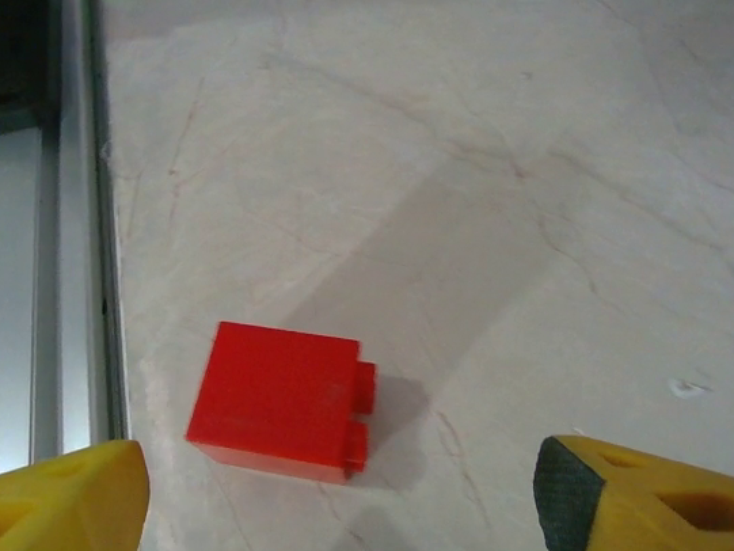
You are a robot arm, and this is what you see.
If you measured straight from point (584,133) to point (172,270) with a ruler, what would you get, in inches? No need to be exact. They're about 6 inches apart.
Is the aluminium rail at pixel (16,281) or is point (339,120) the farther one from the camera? Point (339,120), it's more distant.
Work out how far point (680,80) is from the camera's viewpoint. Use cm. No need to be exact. It's roughly 22 centimeters from the lens.
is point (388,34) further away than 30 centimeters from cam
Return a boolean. false
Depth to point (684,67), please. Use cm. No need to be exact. Around 23 centimeters.
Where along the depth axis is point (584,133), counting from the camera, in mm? It's about 211 millimeters away.
